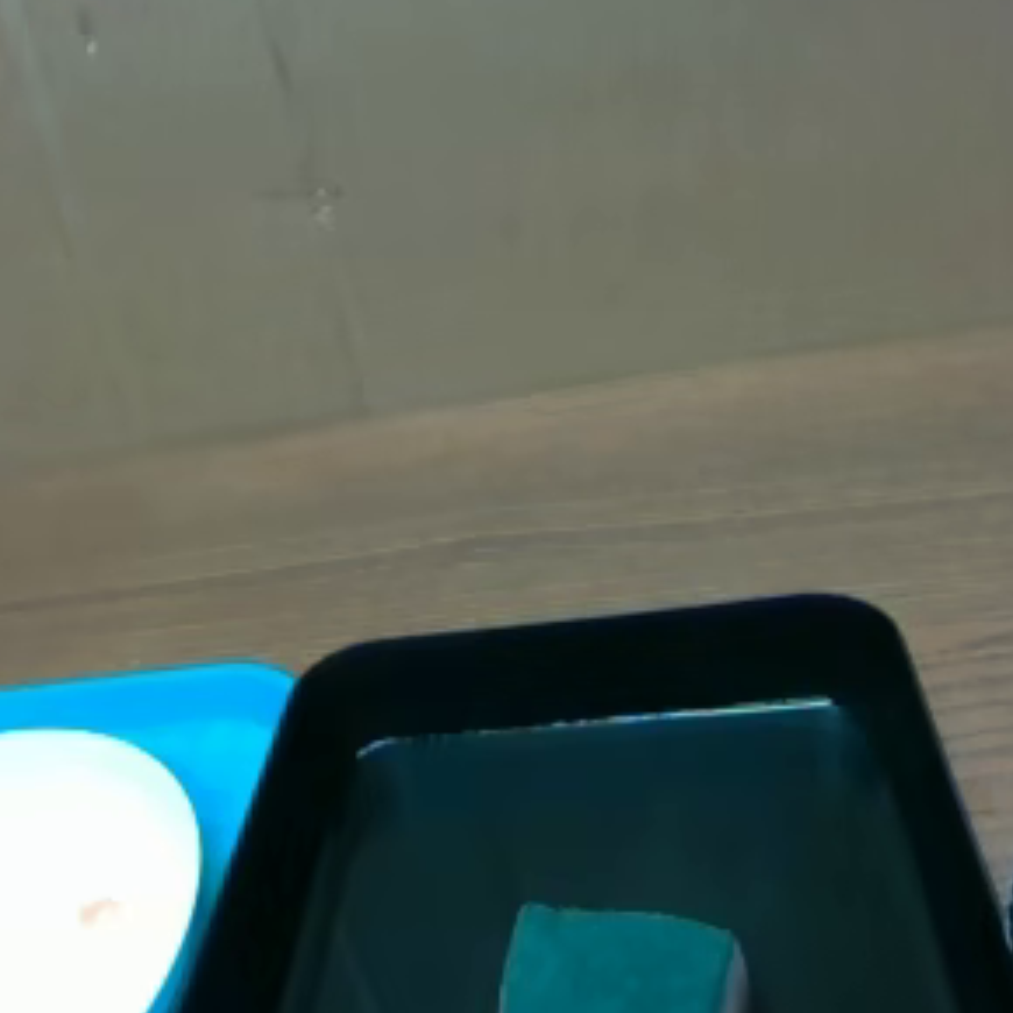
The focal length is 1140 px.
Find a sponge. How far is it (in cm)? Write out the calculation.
Location: (620, 983)
Endpoints: (501, 986), (745, 986)
Apparent size = 745 - 501 = 244 px
Physical size ≈ 5.5 cm
Distance from the camera = focal length * physical size / apparent size = 1140 * 5.5 / 244 = 25.7 cm
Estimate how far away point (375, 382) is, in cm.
64.3
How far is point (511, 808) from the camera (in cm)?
34.5
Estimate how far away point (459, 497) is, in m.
0.54
